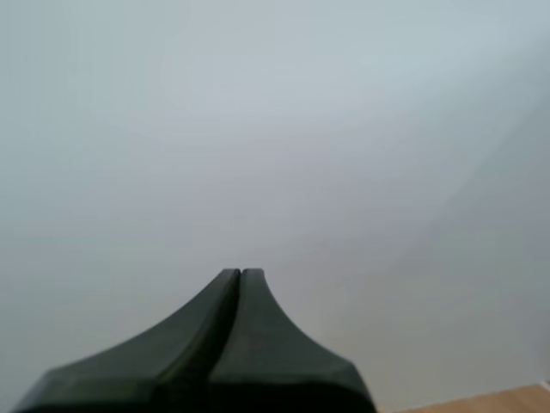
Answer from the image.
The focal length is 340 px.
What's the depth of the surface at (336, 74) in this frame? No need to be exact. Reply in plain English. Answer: The surface at (336, 74) sits about 53cm away.
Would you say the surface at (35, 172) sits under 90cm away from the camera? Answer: yes
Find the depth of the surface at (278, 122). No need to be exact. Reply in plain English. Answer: Its depth is about 53cm.
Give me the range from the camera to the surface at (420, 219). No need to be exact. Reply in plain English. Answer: Estimated at 56cm.
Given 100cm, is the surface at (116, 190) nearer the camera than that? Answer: yes
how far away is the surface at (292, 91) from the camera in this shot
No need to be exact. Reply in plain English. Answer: The surface at (292, 91) sits about 53cm away.
